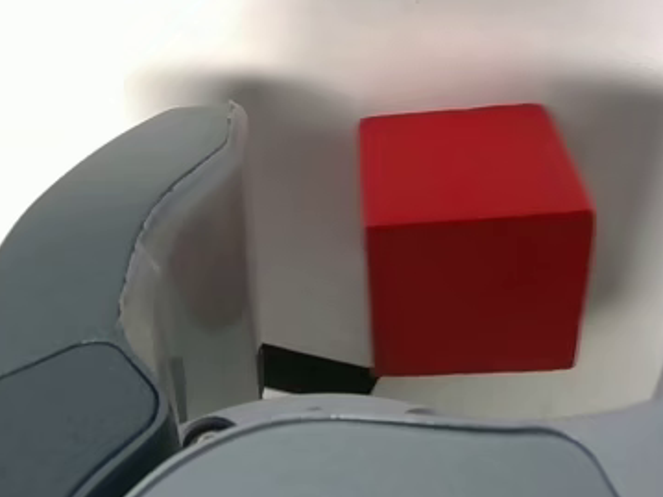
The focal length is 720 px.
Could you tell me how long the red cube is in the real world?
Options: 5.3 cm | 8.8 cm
5.3 cm
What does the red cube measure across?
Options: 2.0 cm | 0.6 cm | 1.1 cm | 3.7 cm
3.7 cm
